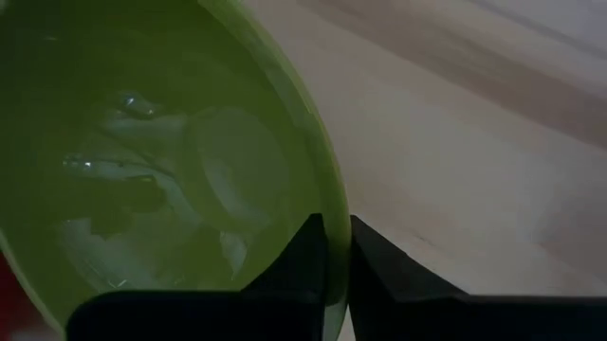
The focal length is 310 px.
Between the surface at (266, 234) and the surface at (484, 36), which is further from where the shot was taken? the surface at (484, 36)
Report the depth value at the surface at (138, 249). 14.9 cm
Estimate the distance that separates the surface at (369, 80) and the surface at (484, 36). 7.5 cm
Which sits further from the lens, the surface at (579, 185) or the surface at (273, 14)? the surface at (273, 14)
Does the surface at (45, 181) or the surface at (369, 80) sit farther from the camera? the surface at (369, 80)
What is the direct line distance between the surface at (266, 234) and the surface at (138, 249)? 6.7 cm
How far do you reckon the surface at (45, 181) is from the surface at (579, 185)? 28.8 cm
